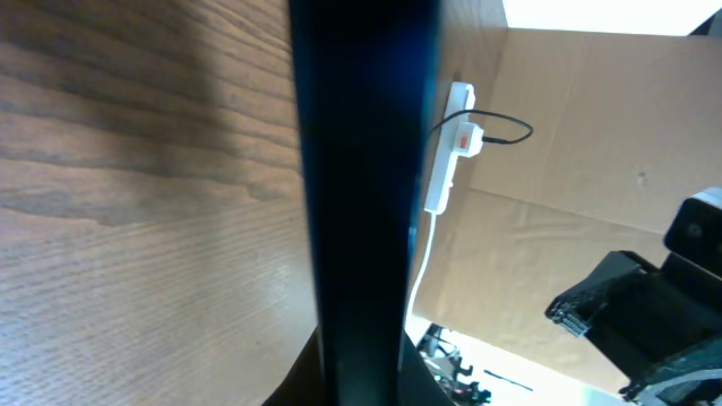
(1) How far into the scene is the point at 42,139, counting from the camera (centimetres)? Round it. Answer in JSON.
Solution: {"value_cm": 12}
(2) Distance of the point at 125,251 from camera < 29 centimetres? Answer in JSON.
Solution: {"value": true}
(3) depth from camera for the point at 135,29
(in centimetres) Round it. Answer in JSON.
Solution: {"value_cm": 13}
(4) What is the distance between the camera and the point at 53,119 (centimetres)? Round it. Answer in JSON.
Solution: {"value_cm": 12}
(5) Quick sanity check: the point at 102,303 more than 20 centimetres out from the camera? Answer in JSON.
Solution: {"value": false}
